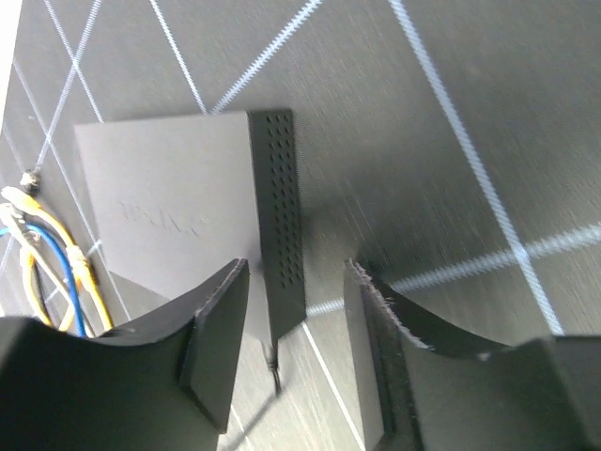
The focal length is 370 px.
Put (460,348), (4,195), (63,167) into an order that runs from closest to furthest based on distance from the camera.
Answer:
(460,348) → (63,167) → (4,195)

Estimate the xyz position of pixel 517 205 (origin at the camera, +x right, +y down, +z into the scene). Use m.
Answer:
(0.064, -0.006, 0.109)

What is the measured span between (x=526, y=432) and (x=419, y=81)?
105 mm

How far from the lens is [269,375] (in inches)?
8.33

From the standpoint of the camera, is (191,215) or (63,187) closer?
(191,215)

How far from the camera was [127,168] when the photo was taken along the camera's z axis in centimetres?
19.9

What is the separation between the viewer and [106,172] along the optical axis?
0.708 feet

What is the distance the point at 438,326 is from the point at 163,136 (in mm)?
143

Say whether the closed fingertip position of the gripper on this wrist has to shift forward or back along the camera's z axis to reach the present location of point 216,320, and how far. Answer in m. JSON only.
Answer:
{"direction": "back", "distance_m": 0.053}

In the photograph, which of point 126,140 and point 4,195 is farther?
point 4,195

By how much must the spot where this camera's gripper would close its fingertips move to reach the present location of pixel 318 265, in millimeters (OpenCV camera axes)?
(10, 0, 16)

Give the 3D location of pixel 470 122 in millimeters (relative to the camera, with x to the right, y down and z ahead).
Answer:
(51, -31, 111)

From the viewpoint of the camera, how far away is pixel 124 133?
191 mm

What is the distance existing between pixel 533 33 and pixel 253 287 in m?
0.128

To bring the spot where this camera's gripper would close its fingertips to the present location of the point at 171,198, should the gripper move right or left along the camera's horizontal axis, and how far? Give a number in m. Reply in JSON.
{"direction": "left", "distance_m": 0.061}

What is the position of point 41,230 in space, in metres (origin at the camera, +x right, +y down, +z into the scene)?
(-0.285, 0.006, 0.398)

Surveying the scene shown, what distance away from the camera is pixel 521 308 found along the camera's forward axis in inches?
4.58

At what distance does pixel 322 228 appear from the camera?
0.158 m

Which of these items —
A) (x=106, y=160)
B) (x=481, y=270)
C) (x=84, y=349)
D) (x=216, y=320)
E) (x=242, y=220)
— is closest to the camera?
(x=84, y=349)

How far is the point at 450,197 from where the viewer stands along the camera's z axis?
121mm

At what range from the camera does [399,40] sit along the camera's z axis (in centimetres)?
11.7

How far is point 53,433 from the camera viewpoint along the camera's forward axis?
4.0 centimetres

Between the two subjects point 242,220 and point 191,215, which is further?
point 191,215

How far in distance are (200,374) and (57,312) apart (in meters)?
0.485

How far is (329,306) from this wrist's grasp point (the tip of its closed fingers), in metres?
0.031

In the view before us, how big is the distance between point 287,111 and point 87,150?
147mm

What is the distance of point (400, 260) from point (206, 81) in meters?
0.125
